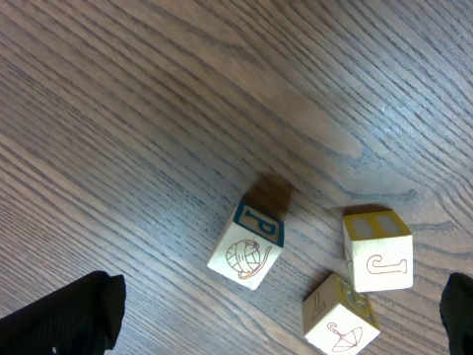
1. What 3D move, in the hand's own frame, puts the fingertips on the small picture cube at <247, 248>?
left: 1.1 cm, down: 3.0 cm, forward: 5.9 cm
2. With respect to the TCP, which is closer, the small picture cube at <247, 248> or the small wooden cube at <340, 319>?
small picture cube
